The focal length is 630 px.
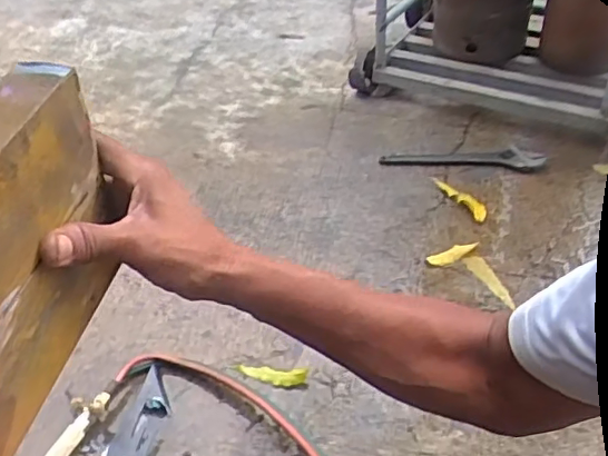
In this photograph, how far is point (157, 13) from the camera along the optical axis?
6.936ft

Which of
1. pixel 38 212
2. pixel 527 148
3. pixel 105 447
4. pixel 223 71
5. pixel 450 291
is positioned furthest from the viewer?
pixel 223 71

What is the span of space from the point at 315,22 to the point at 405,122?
571 mm

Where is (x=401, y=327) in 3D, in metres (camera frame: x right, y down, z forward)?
(0.069, 0.071, 0.452)

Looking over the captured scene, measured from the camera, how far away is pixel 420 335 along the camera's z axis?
1.484 feet

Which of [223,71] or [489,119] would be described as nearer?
[489,119]

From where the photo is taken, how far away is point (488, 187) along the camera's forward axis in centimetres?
131.2

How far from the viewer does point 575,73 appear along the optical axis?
4.309 ft

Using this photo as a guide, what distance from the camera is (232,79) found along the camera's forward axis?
174.2 centimetres

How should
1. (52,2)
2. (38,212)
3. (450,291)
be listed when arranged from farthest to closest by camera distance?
(52,2), (450,291), (38,212)

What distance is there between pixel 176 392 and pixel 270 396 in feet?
0.521

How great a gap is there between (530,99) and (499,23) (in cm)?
21.2

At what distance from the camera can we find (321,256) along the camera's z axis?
1.231 m

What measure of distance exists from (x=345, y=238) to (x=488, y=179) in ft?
1.087

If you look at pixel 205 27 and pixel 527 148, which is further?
pixel 205 27

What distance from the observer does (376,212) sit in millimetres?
1303

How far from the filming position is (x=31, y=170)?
33.8cm

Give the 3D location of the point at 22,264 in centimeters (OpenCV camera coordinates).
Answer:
(-15.1, 1.9, 34.1)

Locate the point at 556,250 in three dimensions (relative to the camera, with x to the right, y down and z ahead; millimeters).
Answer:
(463, 42, 1163)

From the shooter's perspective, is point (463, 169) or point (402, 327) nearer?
point (402, 327)

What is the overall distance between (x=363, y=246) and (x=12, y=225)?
0.953m

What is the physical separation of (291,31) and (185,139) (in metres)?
0.528

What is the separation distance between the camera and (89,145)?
39.4 cm
